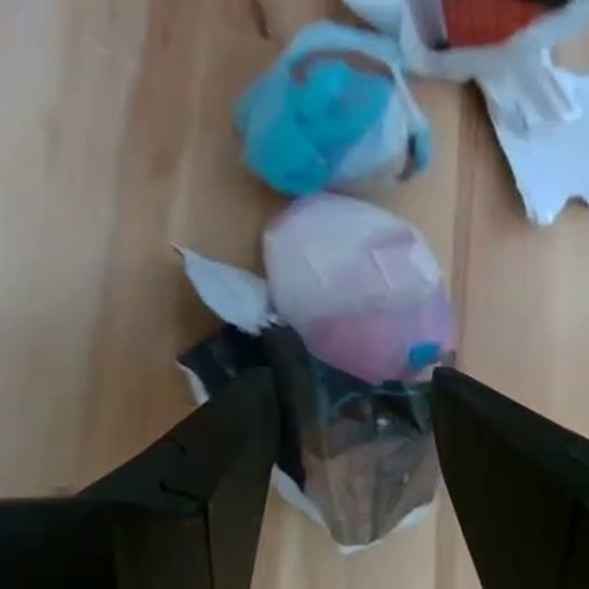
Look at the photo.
What is the two-direction offset between the gripper axis and the shiny wrapper (m)?
right 0.001 meters, down 0.015 meters
my fingertips and the blue-white ball, less than 0.09 meters apart?
yep
